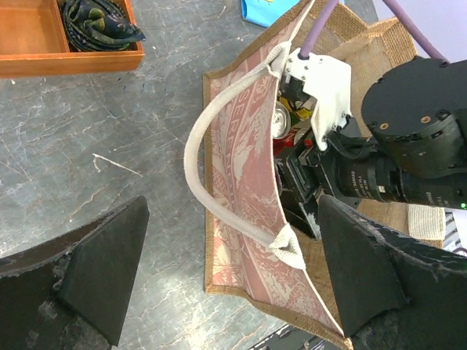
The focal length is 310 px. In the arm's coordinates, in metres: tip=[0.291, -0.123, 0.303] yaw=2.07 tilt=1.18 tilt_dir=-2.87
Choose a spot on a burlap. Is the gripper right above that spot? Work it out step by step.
Burlap: pixel (376, 48)
Where the gripper would land: (124, 222)
Gap right in the picture ≈ 0.237 m
Gap up in the picture ≈ 0.203 m
Picture right, in the arm's axes = (cos(yaw), sin(yaw)) = (cos(2.07), sin(2.07)) = (-0.479, 0.878)
Picture up, in the arm's axes = (-sin(yaw), cos(yaw)) = (-0.878, -0.479)
Move = gap right × picture right + gap up × picture up = 0.237 × (-0.479, 0.878) + 0.203 × (-0.878, -0.479) = (-0.292, 0.111) m
New position = tip + move = (0.291, -0.123) + (-0.292, 0.111) = (-0.001, -0.012) m
Distance to move = √((-0.292)² + 0.111²) = 0.312 m
Lined up (within 0.02 m)? 0.312 ≥ 0.02, so no
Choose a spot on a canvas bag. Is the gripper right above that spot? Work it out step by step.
Canvas bag: pixel (247, 267)
Where the gripper would land: (124, 222)
Gap right in the picture ≈ 0.119 m
Gap up in the picture ≈ -0.051 m
Picture right, in the arm's axes = (cos(yaw), sin(yaw)) = (cos(2.07), sin(2.07)) = (-0.479, 0.878)
Picture up, in the arm's axes = (-sin(yaw), cos(yaw)) = (-0.878, -0.479)
Move = gap right × picture right + gap up × picture up = 0.119 × (-0.479, 0.878) + (-0.051) × (-0.878, -0.479) = (-0.012, 0.129) m
New position = tip + move = (0.291, -0.123) + (-0.012, 0.129) = (0.279, 0.006) m
Distance to move = √((-0.012)² + 0.129²) = 0.130 m
Lined up (within 0.02 m)? 0.130 ≥ 0.02, so no
